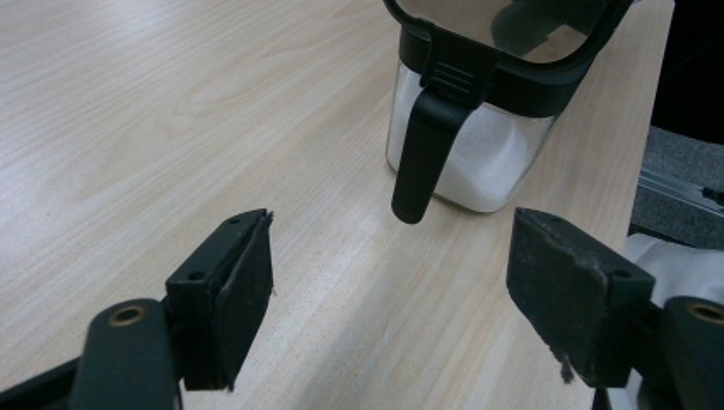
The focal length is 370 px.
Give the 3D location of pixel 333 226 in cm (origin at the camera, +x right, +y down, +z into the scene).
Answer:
(-1.4, 1.1, 18.7)

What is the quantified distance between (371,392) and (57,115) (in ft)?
0.79

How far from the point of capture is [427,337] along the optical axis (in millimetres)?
155

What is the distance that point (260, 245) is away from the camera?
88mm

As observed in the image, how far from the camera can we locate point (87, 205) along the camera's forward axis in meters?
0.18

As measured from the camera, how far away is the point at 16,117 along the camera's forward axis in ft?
0.72

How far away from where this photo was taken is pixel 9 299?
0.15 metres

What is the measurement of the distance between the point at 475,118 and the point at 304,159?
0.10m

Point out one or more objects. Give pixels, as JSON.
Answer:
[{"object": "container", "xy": [478, 110]}]

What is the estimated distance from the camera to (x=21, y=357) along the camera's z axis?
0.14 meters

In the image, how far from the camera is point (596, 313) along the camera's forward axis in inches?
2.67

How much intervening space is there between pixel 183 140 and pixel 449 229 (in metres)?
0.16

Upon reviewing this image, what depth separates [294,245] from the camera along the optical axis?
0.586 feet

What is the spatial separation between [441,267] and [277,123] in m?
0.13

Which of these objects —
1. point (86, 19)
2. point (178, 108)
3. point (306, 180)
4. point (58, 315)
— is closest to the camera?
point (58, 315)

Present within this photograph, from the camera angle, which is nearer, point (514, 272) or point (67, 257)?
point (514, 272)

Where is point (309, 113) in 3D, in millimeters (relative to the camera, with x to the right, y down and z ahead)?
(-34, -59, 239)

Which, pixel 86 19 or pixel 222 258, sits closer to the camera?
pixel 222 258
